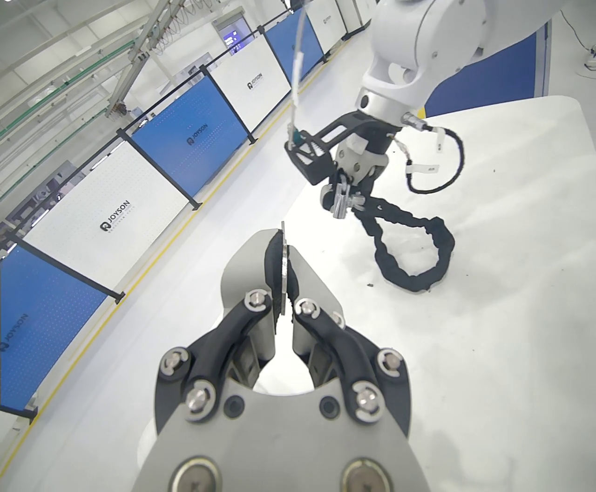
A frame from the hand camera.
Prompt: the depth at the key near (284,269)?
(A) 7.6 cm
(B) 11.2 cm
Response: (B)

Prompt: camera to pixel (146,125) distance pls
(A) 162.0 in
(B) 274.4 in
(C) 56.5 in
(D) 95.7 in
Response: (D)

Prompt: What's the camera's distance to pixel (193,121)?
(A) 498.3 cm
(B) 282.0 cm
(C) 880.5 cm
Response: (B)

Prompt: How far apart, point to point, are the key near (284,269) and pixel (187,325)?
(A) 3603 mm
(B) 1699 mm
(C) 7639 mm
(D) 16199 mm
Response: (B)

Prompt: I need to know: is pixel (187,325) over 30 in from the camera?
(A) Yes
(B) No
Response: (A)

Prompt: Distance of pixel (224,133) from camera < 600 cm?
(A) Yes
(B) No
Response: (A)

